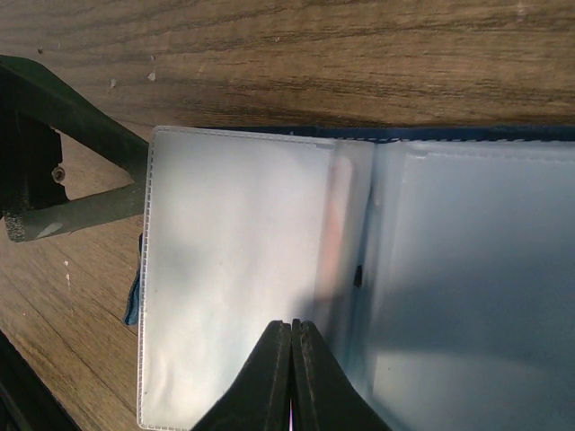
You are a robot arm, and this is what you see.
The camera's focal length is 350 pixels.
- Estimate the distance between the camera and the spot at column 196, row 332. [cm] Roughly is fine.
- I'd estimate 11cm.
- Estimate the distance between the camera and the spot at column 396, row 337. [cm] Roughly is fine.
- I'd estimate 8cm.
- Estimate the distance between the camera and the spot at column 91, row 42. [cm] Roughly is fine.
- I'd estimate 18cm.
